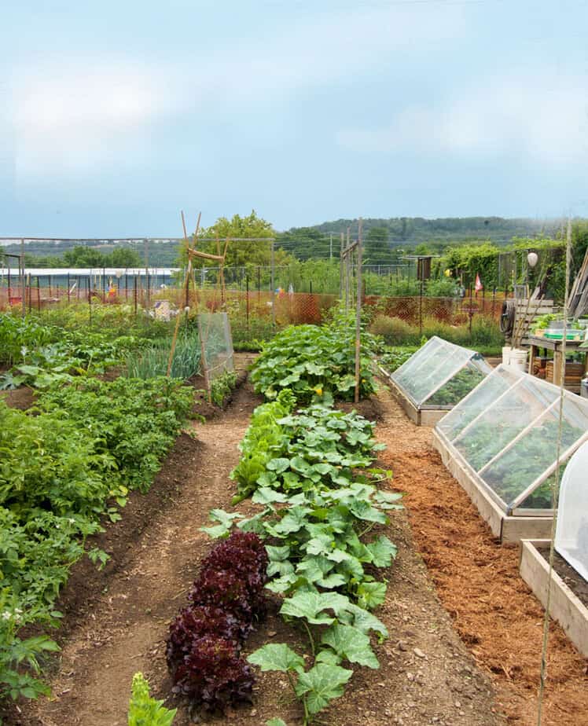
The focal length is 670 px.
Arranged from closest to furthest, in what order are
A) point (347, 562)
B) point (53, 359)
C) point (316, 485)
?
point (347, 562), point (316, 485), point (53, 359)

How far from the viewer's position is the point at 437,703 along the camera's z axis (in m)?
2.49

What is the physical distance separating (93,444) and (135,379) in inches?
84.0

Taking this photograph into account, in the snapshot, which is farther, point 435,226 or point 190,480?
point 190,480

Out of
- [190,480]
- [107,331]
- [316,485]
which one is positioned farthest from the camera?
[107,331]

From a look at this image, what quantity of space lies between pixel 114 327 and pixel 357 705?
1248cm

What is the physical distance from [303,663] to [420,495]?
283 cm

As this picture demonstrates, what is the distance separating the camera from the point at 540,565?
3547 millimetres

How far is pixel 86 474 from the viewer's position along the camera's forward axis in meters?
3.89

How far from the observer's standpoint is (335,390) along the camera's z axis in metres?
8.48

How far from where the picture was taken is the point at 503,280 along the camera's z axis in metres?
21.8

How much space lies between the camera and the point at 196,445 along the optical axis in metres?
6.30

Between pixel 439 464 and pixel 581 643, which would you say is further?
pixel 439 464

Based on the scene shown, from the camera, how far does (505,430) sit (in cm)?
505

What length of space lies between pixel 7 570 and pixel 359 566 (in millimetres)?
1608

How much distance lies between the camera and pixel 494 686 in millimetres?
2707

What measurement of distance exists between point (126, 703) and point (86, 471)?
5.52 feet

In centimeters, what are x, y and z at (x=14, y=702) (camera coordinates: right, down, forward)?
(-101, 123, 242)

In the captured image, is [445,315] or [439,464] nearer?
[439,464]

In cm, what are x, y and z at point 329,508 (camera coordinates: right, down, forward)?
(20, 83, 379)

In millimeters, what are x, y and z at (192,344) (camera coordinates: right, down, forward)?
(-1426, -259, 9344)

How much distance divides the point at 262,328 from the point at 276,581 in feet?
40.8

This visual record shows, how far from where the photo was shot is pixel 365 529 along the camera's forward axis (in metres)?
4.13
